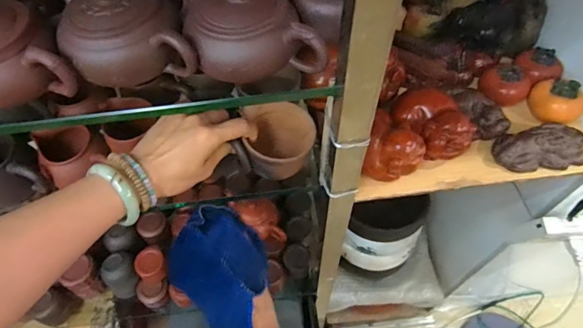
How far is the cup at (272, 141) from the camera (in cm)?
47.3
